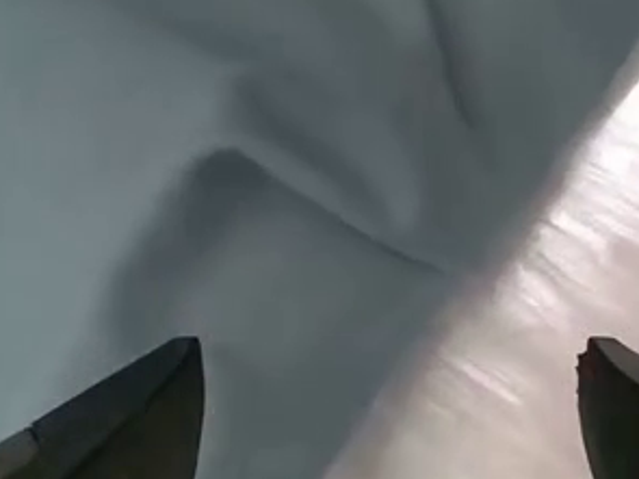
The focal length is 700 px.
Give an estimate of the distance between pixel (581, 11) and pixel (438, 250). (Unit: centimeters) ~5 centimeters.
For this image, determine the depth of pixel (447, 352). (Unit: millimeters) ~144 millimeters.
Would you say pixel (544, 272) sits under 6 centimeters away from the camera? No.
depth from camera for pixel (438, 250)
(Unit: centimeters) ~14 centimeters.
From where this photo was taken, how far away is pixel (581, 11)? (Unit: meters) ~0.13 meters.
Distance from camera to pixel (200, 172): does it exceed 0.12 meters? Yes.
